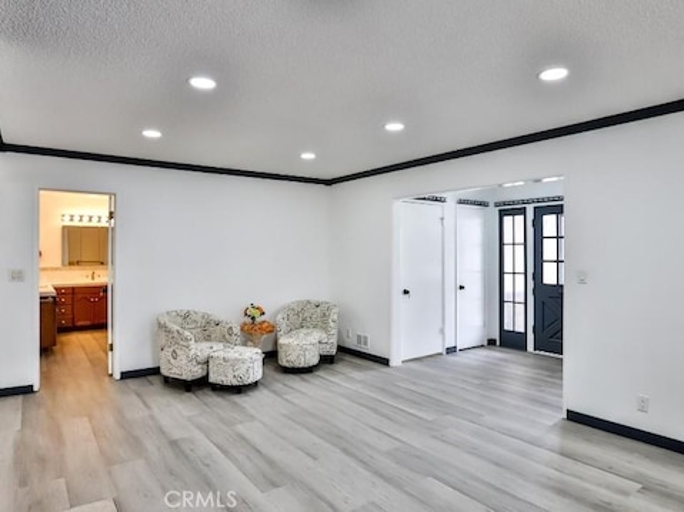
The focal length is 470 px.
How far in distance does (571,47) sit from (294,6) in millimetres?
1468

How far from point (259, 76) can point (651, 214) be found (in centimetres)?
297

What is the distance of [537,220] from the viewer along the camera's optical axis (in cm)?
667

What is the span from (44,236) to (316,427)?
712cm

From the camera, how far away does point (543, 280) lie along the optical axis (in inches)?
260

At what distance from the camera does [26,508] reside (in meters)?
2.69

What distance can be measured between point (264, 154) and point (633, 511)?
171 inches

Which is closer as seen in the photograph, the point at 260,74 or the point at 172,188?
the point at 260,74

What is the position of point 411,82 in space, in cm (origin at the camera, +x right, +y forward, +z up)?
(44, 294, 110)

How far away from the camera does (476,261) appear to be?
703 cm

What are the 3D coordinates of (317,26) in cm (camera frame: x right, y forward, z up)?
(-11, 223, 109)

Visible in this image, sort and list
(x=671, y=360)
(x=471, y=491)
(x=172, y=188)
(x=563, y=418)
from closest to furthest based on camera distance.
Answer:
(x=471, y=491) < (x=671, y=360) < (x=563, y=418) < (x=172, y=188)

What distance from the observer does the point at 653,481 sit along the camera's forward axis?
290 centimetres

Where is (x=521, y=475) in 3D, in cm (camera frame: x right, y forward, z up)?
(116, 300, -142)

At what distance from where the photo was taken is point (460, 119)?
3.74 m

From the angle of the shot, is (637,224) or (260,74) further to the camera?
(637,224)

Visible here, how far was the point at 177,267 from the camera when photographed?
5623 mm

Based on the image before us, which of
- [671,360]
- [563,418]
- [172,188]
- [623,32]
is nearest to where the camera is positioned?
[623,32]

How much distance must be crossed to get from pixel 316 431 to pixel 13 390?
319 cm

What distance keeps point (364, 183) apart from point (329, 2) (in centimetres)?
432

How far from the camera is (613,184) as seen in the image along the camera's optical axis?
144 inches

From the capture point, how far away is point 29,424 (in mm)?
3972

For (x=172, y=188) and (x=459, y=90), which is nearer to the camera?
(x=459, y=90)
